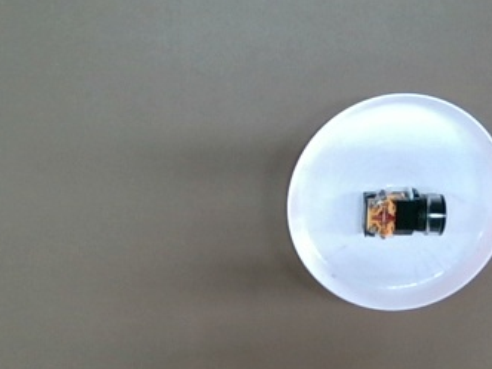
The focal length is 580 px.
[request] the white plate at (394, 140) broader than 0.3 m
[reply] nope
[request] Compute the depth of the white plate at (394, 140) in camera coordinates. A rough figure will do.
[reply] 47 cm
